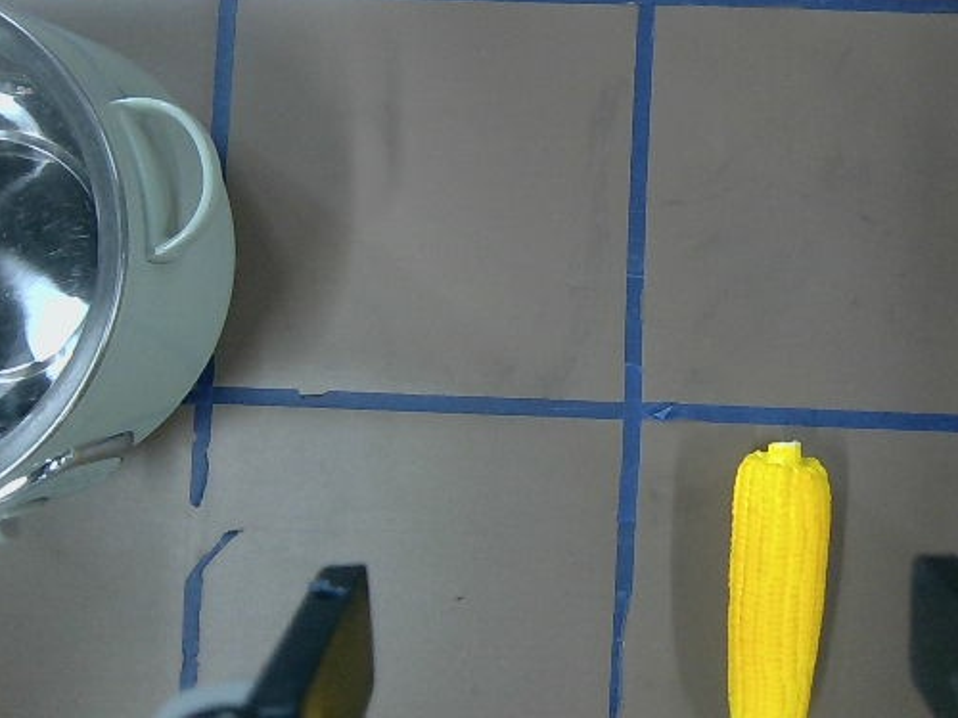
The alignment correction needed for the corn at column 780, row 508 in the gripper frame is 9.3 centimeters to the right and 9.9 centimeters down.
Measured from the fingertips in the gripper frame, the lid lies 29.4 centimeters to the left, 8.0 centimeters up and 30.7 centimeters forward.
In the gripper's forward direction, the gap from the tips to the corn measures 28.6 centimeters.
